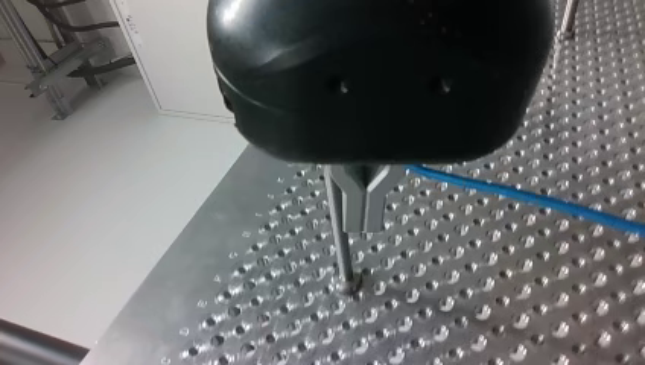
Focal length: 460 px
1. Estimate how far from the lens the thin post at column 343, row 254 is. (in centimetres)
26.7 centimetres
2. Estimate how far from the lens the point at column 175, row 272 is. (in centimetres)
31.2 centimetres
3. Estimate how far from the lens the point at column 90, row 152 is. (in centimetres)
162.0 centimetres
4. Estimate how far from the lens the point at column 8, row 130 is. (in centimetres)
180.3 centimetres
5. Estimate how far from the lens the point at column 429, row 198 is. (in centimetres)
33.6 centimetres
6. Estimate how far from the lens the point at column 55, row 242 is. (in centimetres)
132.9 centimetres
